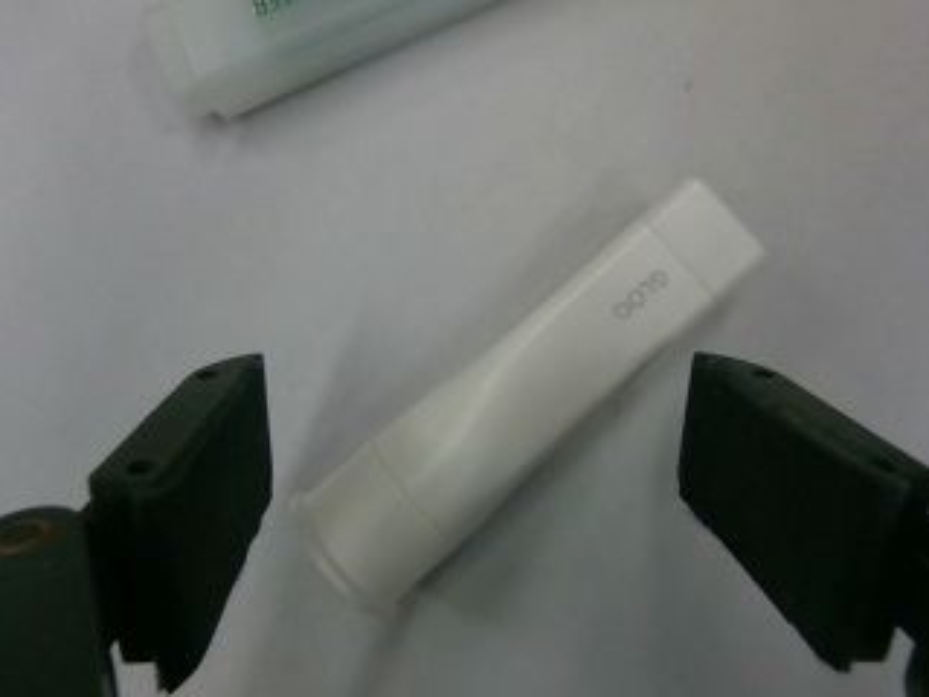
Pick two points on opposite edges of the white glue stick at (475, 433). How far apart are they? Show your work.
Real size: about 8.8 cm
Endpoints: (325, 575), (721, 203)
Size in the image = sqrt((721 - 325)^2 + (575 - 203)^2) = 543 px
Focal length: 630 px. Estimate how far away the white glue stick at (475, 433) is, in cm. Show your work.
Distance = focal length * real size / size in the image = 630 * 8.8 / 543 = 10.2 cm
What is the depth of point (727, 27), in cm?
12.1
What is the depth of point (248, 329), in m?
0.13
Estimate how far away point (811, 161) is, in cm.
12.0
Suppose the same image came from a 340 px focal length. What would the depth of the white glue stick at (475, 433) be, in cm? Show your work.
Distance = focal length * real size / size in the image = 340 * 8.8 / 543 = 5.5 cm
